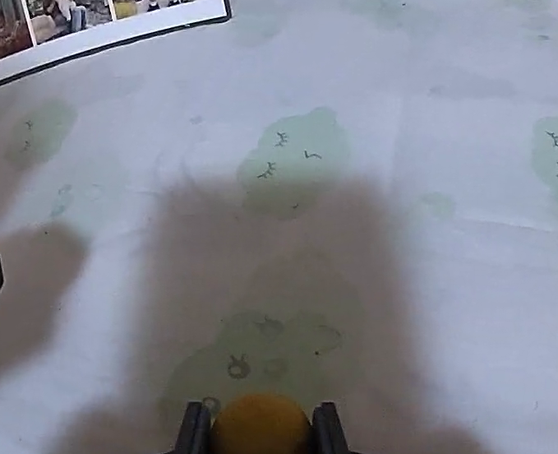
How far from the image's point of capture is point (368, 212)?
0.18 m

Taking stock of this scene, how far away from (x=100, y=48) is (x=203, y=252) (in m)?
0.24

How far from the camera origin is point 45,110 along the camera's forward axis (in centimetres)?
28.7

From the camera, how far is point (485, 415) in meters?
0.12

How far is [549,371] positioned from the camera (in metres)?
0.13

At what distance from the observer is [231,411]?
0.365 ft

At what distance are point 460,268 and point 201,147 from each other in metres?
0.13

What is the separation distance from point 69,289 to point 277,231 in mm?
79

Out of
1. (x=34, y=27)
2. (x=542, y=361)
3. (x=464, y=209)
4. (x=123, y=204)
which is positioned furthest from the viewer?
(x=34, y=27)

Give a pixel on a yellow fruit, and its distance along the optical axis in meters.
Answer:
(260,450), 0.104 meters

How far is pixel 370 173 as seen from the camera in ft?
0.65

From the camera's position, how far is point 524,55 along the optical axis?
0.26 metres

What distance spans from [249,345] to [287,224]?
5.1 cm

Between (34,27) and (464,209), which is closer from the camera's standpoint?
(464,209)

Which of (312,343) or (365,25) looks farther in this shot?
(365,25)

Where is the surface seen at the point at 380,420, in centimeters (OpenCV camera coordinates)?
(2.7, 5.0, 12.5)

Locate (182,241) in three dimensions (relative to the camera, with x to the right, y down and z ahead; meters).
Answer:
(-0.035, 0.005, 0.183)

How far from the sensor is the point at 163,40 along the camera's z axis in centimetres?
33.4
